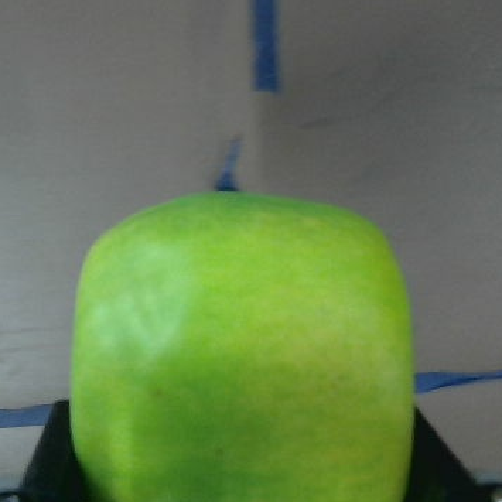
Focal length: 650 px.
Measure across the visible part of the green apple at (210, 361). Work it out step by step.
Physical size ~ 6.4 cm
Opposite edges: (72, 361), (412, 361)
Size in pixels = 412 - 72 = 340 px
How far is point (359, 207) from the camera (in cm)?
27.5
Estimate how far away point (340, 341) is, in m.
0.11
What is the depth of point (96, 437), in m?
0.12
